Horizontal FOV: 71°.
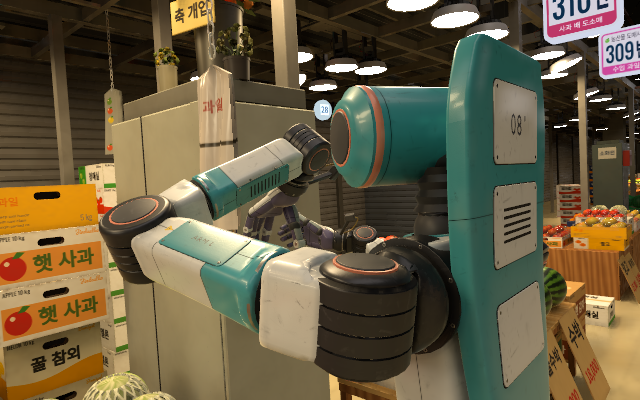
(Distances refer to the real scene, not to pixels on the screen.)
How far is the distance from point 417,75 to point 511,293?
6382 millimetres

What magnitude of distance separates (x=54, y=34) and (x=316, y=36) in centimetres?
239.7

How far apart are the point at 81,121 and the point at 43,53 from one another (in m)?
0.684

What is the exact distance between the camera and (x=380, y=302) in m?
0.382

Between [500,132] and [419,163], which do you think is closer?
[500,132]

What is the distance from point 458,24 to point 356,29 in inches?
44.25

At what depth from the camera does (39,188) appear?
4.925 feet

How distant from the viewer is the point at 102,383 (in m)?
1.010

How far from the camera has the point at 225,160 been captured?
1150 millimetres

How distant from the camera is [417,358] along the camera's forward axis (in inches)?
19.52

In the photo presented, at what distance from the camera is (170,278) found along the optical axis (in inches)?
21.51

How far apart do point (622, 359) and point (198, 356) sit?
282.9cm

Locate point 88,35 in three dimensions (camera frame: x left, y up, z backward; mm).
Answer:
(2149, 1527, -4151)

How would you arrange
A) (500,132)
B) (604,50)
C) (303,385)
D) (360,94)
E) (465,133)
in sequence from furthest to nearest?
(604,50) > (303,385) > (360,94) > (500,132) > (465,133)

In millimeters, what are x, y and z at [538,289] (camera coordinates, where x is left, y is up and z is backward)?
(-282, -115, -576)

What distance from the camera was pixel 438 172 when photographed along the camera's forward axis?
56.1 cm

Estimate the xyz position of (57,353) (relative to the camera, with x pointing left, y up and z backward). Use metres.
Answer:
(0.909, -0.531, -1.548)

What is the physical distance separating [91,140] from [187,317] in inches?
149.48

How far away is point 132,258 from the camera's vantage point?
22.86 inches

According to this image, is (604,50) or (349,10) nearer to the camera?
(349,10)

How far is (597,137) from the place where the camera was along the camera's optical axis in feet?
72.814

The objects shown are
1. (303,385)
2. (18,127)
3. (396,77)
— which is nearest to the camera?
(303,385)

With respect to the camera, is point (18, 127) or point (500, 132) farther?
point (18, 127)
